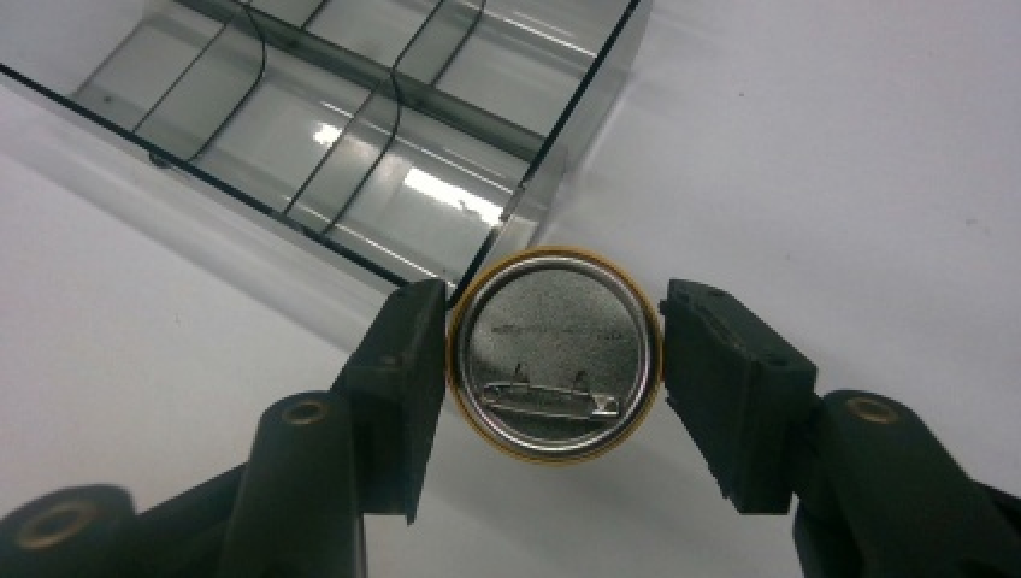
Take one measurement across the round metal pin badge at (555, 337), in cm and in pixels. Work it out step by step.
True size ≈ 3.8 cm
Edge pixels: (555, 249), (555, 461)
Size in the image = 461 − 249 = 212 px
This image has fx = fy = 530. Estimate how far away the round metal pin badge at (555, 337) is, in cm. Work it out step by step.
Depth = focal length × true size / size in the image = 530 × 3.8 / 212 = 9.5 cm
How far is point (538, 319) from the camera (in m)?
0.097
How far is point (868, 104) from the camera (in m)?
0.181
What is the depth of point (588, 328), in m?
0.096
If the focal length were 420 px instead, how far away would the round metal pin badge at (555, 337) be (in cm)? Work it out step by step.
Depth = focal length × true size / size in the image = 420 × 3.8 / 212 = 7.5 cm
